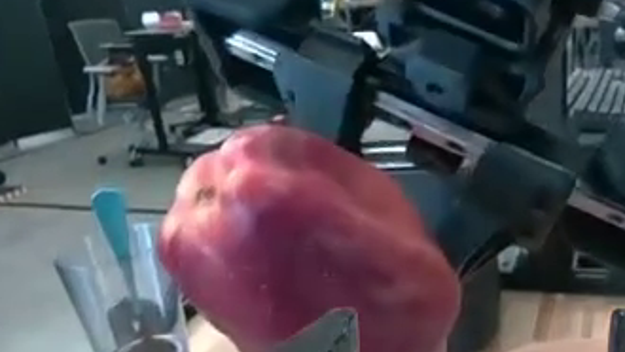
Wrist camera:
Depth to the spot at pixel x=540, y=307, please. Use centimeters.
Approx. 57.9 centimeters
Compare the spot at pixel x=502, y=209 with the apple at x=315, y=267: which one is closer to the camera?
The apple at x=315, y=267
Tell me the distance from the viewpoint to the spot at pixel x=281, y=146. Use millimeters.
Approx. 149 millimeters
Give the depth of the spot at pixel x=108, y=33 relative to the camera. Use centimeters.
Approx. 489.0 centimeters
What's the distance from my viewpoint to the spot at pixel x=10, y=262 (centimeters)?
Approx. 328.8 centimeters
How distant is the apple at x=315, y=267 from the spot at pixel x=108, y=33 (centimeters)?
Approx. 507.1 centimeters
